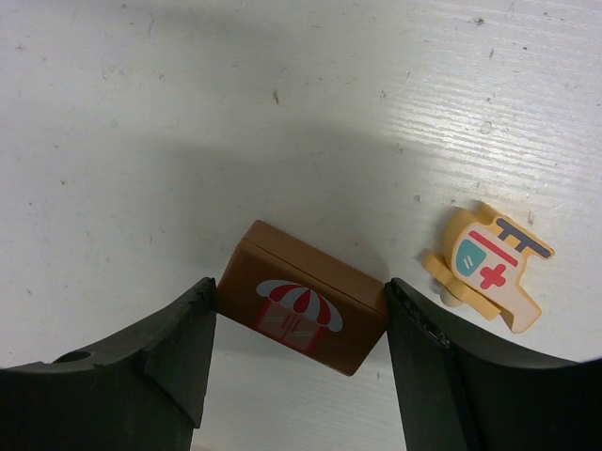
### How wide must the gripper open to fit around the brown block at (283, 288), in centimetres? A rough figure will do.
roughly 4 centimetres

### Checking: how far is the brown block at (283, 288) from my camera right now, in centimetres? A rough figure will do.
roughly 13 centimetres

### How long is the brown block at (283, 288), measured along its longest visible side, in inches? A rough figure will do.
roughly 2 inches

